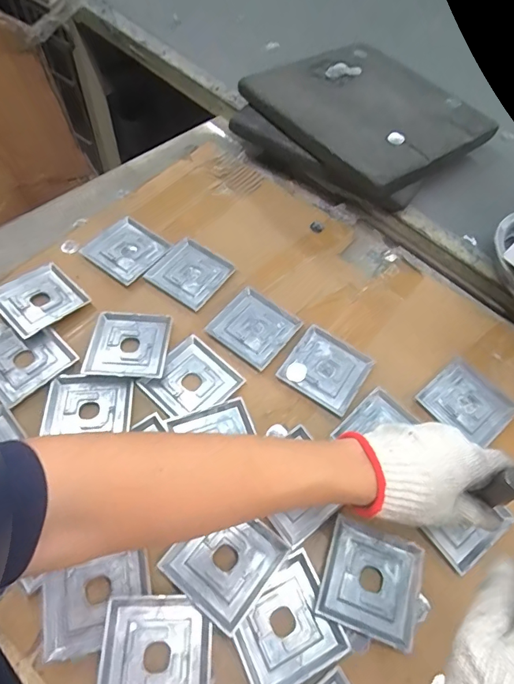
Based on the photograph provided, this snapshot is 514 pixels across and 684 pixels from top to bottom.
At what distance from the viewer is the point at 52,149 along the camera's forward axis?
74.5 cm

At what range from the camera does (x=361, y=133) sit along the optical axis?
636 millimetres

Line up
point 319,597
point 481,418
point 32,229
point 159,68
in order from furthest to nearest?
point 159,68
point 32,229
point 481,418
point 319,597

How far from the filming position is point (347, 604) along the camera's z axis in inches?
15.81

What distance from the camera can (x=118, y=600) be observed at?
0.389 m

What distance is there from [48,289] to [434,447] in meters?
0.477

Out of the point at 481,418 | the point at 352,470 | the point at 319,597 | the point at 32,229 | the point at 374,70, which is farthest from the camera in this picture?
the point at 374,70

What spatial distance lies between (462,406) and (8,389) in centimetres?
51.8

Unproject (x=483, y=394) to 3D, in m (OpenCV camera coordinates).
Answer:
(0.268, 0.063, 0.528)

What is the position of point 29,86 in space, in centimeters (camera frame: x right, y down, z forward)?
(-33.2, -37.4, 65.1)

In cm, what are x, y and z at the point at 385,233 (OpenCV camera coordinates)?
(18.7, -15.8, 65.0)

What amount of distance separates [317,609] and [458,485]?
16.7 centimetres

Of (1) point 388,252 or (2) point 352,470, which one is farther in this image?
(1) point 388,252

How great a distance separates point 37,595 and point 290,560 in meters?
0.229

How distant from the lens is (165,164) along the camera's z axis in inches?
27.15

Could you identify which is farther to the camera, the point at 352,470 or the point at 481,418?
the point at 481,418

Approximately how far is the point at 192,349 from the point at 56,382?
6.14 inches

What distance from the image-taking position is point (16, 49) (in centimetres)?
61.3

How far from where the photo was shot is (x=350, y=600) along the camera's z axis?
404 mm

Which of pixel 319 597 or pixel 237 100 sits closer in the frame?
pixel 319 597

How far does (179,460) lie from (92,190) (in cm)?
51.9

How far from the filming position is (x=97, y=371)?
1.660ft

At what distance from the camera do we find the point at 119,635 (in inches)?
14.90
